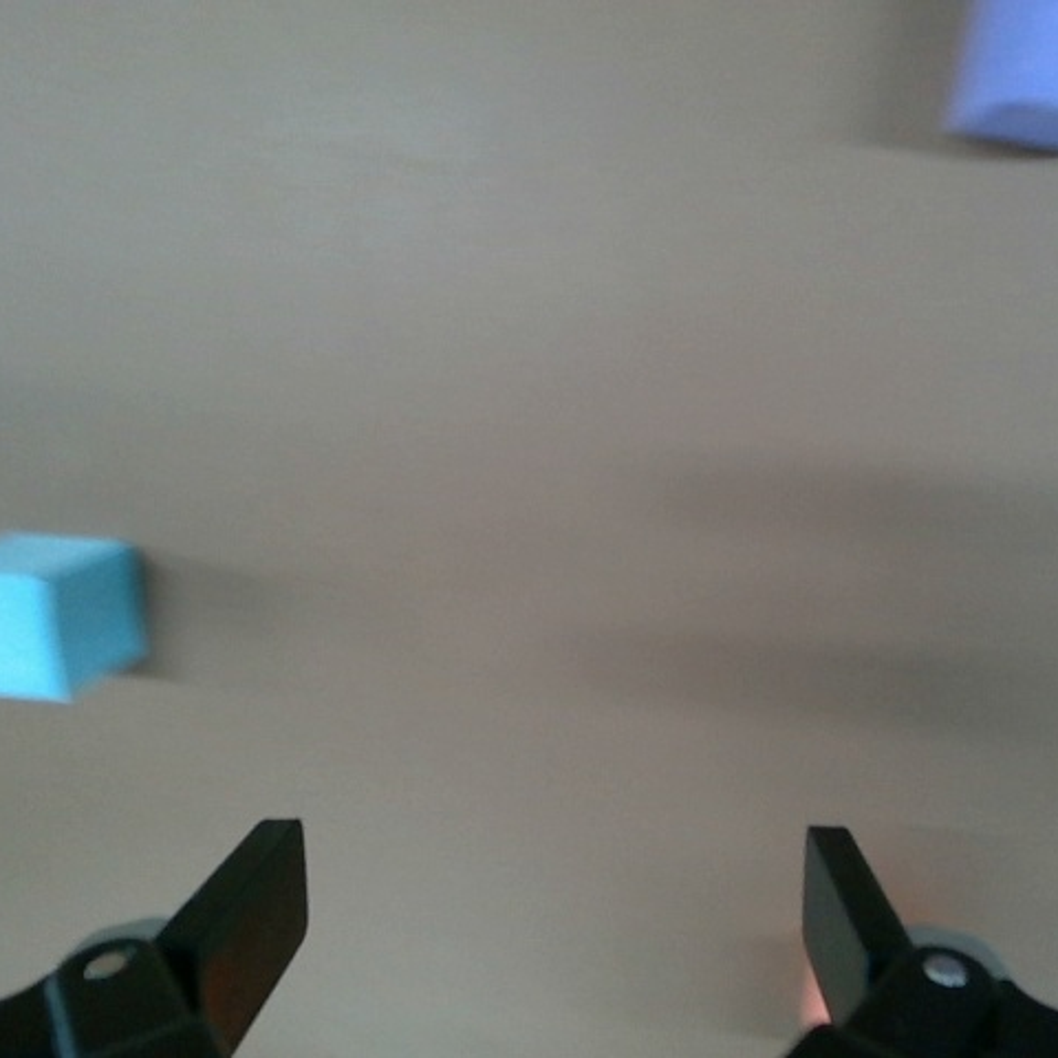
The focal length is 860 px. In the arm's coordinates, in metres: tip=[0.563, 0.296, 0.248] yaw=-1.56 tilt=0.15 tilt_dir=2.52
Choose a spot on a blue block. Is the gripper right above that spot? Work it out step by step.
Blue block: at (27, 616)
Going straight down, the gripper lands at: (636, 535)
Error right in the image: about -0.267 m
Error up in the image: about -0.025 m
Image right, in the arm's axes = (cos(yaw), sin(yaw)) = (cos(-1.56), sin(-1.56)) = (0.011, -1.000)
Image up, in the arm's axes = (-sin(yaw), cos(yaw)) = (1.000, 0.011)
Move = error right * image right + error up * image up = -0.267 * (0.011, -1.000) + (-0.025) * (1.000, 0.011) = (-0.028, 0.267) m
Goal = tip + move = (0.563, 0.296) + (-0.028, 0.267) = (0.535, 0.563) m
Length of the move = sqrt((-0.028)^2 + 0.267^2) = 0.268 m
Lined up (within 0.02 m)? 0.268 >= 0.02, so no
